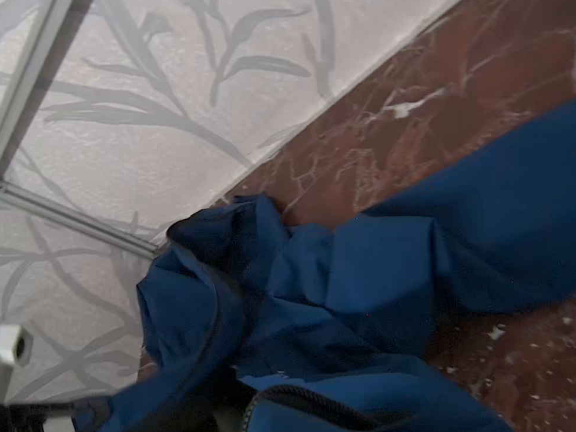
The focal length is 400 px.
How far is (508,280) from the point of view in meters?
0.34

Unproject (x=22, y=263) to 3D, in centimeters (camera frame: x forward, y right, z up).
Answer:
(79.0, -56.5, -9.5)

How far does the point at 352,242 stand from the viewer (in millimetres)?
396

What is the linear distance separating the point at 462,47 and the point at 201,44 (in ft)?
1.18

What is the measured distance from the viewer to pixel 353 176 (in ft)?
1.85

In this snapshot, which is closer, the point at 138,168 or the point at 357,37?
the point at 357,37

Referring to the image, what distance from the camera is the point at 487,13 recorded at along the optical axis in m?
0.51

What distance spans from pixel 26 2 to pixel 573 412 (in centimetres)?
75.1

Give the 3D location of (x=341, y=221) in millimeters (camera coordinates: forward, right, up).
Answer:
(546, 68, -11)

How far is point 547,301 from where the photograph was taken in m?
0.34

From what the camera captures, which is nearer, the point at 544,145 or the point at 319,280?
the point at 544,145

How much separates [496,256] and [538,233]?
1.28 inches

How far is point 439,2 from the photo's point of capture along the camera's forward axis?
0.59 metres

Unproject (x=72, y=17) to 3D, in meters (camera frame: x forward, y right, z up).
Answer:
(0.573, -0.311, 0.263)

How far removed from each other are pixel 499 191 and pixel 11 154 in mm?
824

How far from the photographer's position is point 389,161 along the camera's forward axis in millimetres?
526

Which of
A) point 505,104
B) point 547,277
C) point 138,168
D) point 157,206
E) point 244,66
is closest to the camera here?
point 547,277

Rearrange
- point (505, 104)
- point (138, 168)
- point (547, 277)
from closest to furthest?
point (547, 277), point (505, 104), point (138, 168)

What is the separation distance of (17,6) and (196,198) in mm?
439

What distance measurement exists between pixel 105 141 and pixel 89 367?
44.6cm

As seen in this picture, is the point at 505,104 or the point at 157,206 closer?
the point at 505,104

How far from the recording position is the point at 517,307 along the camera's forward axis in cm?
34.4

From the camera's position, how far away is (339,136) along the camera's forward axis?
0.62 metres
